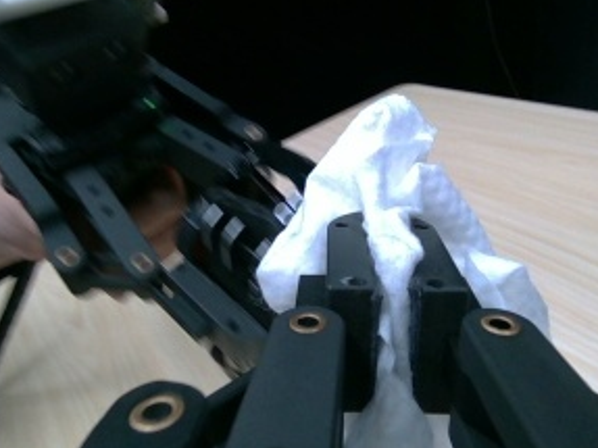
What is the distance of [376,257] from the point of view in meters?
0.086

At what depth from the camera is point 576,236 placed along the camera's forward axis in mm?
320

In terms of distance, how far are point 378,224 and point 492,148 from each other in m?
0.415

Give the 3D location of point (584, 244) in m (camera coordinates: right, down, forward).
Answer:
(0.205, 0.015, 0.310)

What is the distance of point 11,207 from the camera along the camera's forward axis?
20.0cm

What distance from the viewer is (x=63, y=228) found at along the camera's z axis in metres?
0.153

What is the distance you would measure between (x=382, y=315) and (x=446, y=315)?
1.3 centimetres

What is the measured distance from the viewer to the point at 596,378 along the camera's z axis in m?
0.230

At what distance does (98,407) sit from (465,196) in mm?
328

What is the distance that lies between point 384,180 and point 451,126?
470 millimetres

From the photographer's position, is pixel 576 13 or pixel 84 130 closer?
pixel 84 130

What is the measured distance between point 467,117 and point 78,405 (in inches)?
19.09

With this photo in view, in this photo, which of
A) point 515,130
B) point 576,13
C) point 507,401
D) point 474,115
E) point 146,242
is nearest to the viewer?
point 507,401

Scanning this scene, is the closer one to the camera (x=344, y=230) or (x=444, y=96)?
(x=344, y=230)

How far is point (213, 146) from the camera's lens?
0.179 meters

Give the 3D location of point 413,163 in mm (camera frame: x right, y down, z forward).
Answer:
(27, -14, 106)

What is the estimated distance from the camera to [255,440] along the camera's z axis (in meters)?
0.047

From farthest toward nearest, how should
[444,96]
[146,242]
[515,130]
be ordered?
[444,96]
[515,130]
[146,242]

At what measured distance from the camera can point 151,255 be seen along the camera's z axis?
0.495 ft

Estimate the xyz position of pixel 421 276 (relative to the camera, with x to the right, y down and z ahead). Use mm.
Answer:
(21, 9, 77)

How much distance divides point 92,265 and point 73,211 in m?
0.026

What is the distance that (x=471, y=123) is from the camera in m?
0.517

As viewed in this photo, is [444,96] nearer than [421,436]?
No
